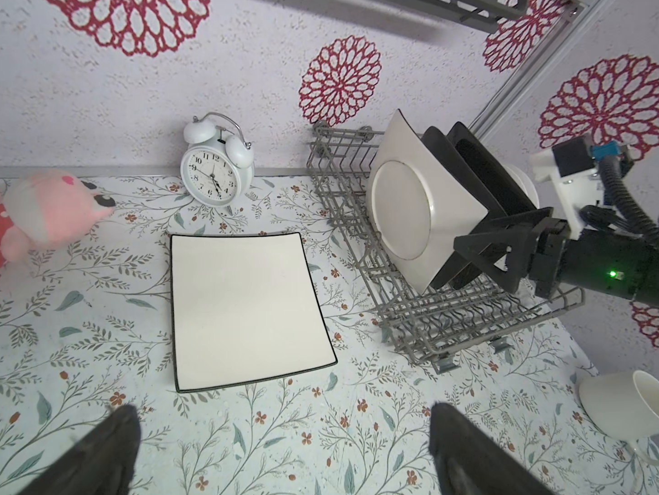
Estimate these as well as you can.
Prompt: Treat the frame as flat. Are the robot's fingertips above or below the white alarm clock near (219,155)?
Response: below

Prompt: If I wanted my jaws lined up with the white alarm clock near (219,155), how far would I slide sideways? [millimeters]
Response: left by 97 mm

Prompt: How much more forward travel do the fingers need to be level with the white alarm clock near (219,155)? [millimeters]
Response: 405 mm

